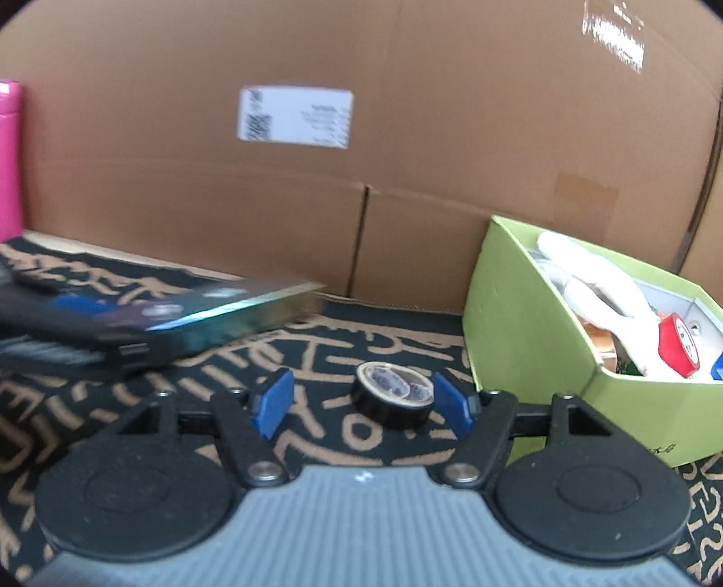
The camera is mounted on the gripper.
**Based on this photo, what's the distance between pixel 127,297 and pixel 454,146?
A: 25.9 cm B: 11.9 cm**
A

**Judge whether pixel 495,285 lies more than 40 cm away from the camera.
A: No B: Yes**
A

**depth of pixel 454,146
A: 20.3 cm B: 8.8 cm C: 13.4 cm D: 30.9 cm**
A

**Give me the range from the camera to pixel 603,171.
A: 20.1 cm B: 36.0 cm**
A

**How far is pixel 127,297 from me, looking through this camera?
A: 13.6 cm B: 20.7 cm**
B

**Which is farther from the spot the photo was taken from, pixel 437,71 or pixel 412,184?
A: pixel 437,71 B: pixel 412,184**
B

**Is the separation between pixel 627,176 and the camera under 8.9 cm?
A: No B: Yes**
A

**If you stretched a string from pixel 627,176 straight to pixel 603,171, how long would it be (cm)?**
3.0 cm.

